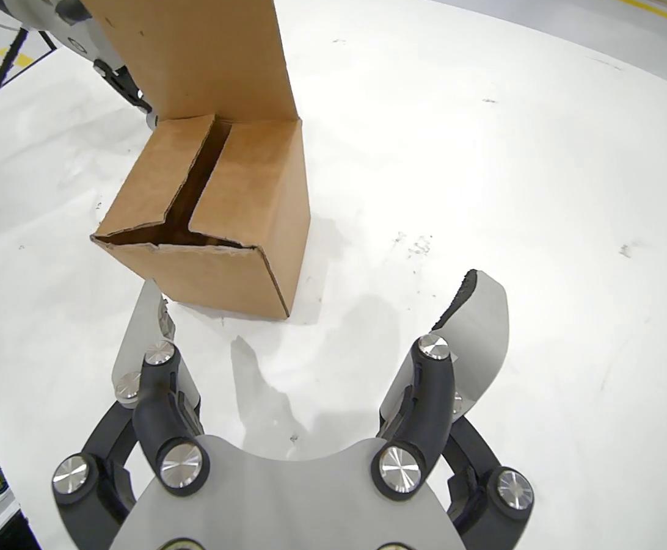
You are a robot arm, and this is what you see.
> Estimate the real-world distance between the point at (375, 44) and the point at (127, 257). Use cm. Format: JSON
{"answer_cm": 33.2}
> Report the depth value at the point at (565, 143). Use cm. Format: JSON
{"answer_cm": 24.3}
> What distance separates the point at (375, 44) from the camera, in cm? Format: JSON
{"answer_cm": 31.4}
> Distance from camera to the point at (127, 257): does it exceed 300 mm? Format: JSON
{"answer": false}
